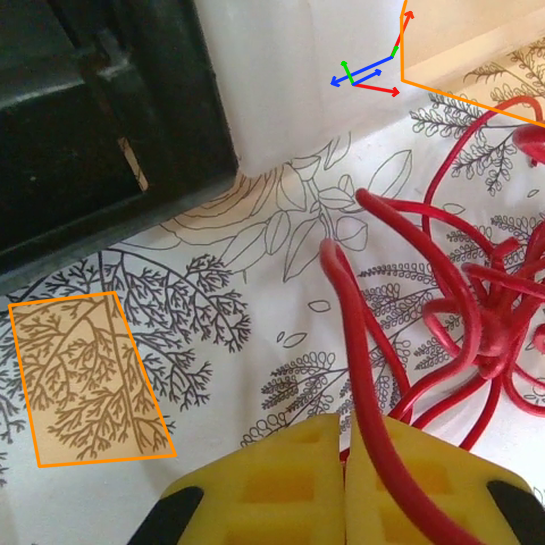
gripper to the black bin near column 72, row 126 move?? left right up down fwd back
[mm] left: 36 mm, then up: 64 mm, then back: 9 mm
